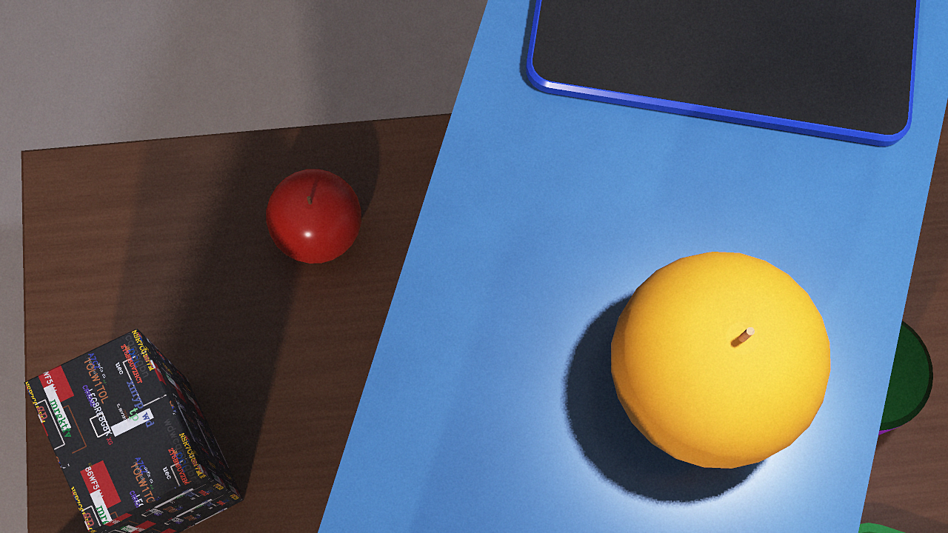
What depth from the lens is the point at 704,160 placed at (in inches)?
19.03

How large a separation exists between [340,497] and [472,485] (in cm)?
4.6

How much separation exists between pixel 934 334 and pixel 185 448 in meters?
0.517

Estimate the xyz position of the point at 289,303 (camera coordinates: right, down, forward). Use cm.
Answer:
(-12.6, 2.6, 88.4)

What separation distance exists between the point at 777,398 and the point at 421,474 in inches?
5.00

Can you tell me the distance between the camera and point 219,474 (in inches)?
30.37

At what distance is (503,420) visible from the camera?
0.455 meters

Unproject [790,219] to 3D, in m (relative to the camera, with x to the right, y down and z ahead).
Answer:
(0.118, -0.017, 0.478)

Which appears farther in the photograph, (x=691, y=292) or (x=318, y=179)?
(x=318, y=179)

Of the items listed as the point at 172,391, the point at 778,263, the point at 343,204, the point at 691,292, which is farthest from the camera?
the point at 343,204

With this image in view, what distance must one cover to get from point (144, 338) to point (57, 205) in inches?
8.45

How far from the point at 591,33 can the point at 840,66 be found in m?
0.095

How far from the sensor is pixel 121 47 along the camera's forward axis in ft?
6.203

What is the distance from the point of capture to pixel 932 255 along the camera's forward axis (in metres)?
0.910

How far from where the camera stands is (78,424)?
700mm

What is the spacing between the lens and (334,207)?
33.26 inches

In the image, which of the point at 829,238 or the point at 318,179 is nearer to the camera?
the point at 829,238

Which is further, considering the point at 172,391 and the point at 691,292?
the point at 172,391

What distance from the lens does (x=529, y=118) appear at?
0.485 meters

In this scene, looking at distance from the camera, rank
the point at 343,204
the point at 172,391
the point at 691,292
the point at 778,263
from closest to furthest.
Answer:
the point at 691,292
the point at 778,263
the point at 172,391
the point at 343,204

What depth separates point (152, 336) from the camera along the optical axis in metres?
0.874

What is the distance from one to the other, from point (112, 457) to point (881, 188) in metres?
0.429

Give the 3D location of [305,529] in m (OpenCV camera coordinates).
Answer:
(-0.110, 0.173, 0.844)
